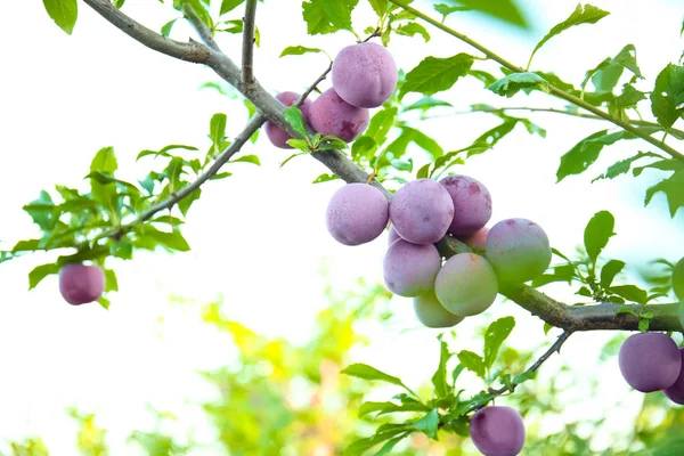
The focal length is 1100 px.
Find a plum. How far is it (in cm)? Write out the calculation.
Location: (422, 211)
Edge pixels: (416, 243), (428, 179)
Span in pixels = √((428 - 416)² + (243 - 179)²) = 65 px
True span ≈ 3.8 cm
Depth = focal length · true span / span in pixels = 1100 · 3.8 / 65 = 64.3 cm
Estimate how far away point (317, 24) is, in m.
0.75
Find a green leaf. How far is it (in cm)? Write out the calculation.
Location: (436, 74)
Edge pixels: (399, 90), (472, 59)
Span in pixels = √((472 - 399)² + (90 - 59)²) = 79 px
True span ≈ 5.1 cm
Depth = focal length · true span / span in pixels = 1100 · 5.1 / 79 = 71.0 cm
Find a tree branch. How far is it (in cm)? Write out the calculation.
Location: (195, 182)
Edge pixels: (92, 242), (263, 121)
Span in pixels = √((263 - 92)² + (242 - 121)²) = 209 px
True span ≈ 15.2 cm
Depth = focal length · true span / span in pixels = 1100 · 15.2 / 209 = 80.0 cm
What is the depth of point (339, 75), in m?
0.70
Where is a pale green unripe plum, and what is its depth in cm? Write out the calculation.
Location: (518, 250)
Edge pixels: (499, 221), (535, 277)
Span in pixels = √((535 - 499)² + (277 - 221)²) = 67 px
True span ≈ 3.9 cm
Depth = focal length · true span / span in pixels = 1100 · 3.9 / 67 = 64.0 cm
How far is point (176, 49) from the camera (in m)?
0.69
